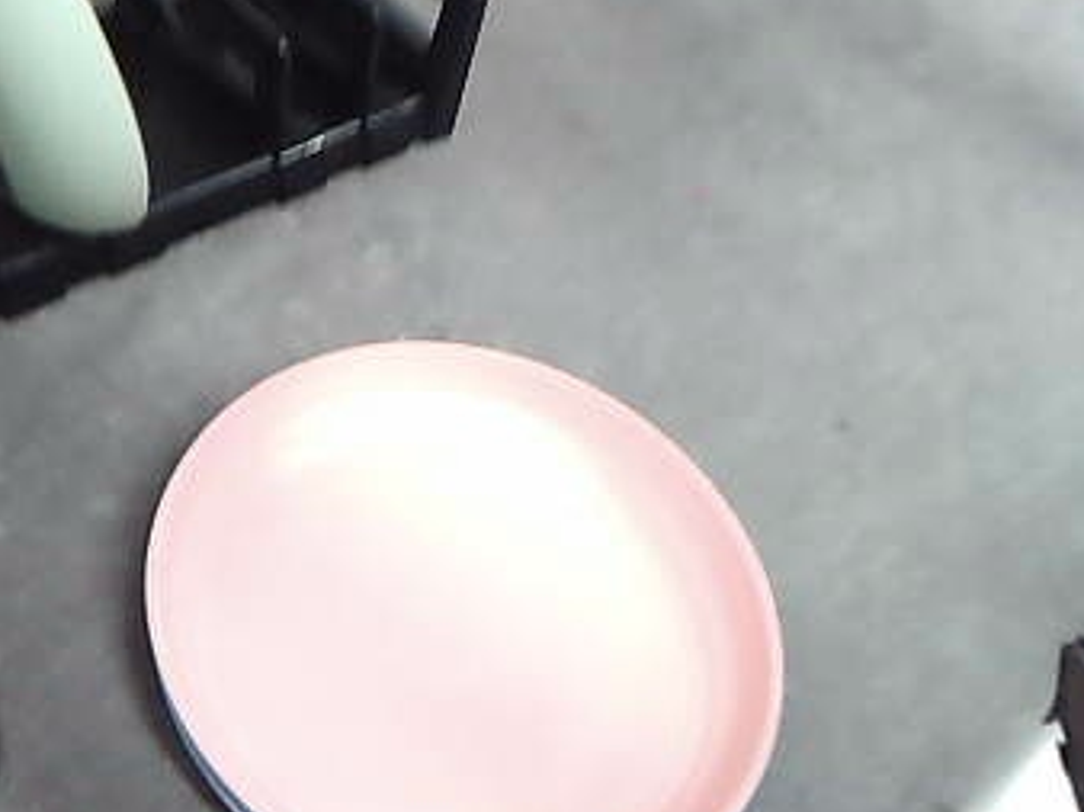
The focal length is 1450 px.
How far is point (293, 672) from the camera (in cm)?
44.4
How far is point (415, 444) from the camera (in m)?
0.509
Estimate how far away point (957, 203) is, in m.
0.701
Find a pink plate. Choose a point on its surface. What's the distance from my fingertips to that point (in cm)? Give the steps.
Where the fingertips would meet: at (543, 690), depth ~ 12.3 cm
Pink plate: at (466, 621), depth ~ 47.1 cm
Ahead = object depth - fingertip depth = 47.1 - 12.3 = 34.8 cm
Right of the fingertips ~ -2.2 cm
Down from the fingertips ~ 6.1 cm
Straight-line distance = sqrt(ahead**2 + right**2 + down**2) = sqrt(34.8**2 + (-2.2)**2 + 6.1**2) = 35.4 cm
